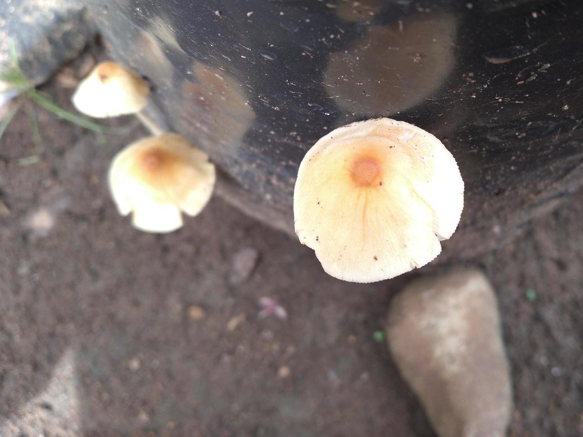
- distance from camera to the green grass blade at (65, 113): 33.9 centimetres
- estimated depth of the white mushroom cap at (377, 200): 17.5 centimetres
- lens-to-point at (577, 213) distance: 33.1 centimetres
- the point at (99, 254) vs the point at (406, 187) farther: The point at (99, 254)
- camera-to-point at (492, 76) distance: 16.9 centimetres
